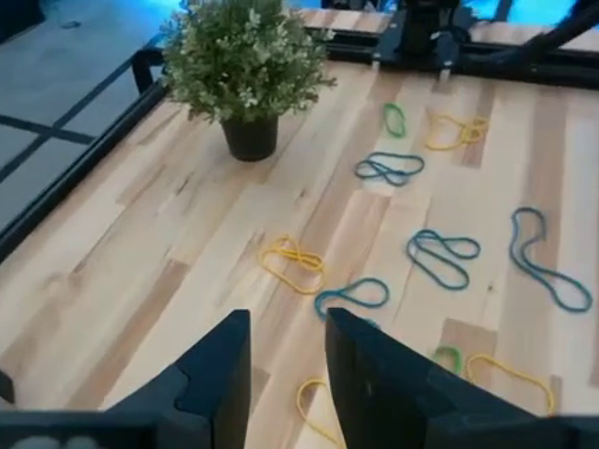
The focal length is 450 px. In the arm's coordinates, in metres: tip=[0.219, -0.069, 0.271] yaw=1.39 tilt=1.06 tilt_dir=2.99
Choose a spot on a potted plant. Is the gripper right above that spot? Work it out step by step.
Potted plant: at (246, 75)
Spot straight below the gripper: below the picture
Gap right in the picture ≈ -0.025 m
Gap up in the picture ≈ 0.389 m
Picture right, in the arm's axes = (cos(yaw), sin(yaw)) = (cos(1.39), sin(1.39)) = (0.180, 0.984)
Picture up, in the arm's axes = (-sin(yaw), cos(yaw)) = (-0.984, 0.180)
Move = gap right × picture right + gap up × picture up = -0.025 × (0.180, 0.984) + 0.389 × (-0.984, 0.180) = (-0.387, 0.045) m
Target = tip + move = (0.219, -0.069) + (-0.387, 0.045) = (-0.168, -0.024) m
Distance to move = √((-0.387)² + 0.045²) = 0.390 m
Lined up (within 0.02 m)? 0.390 ≥ 0.02, so no
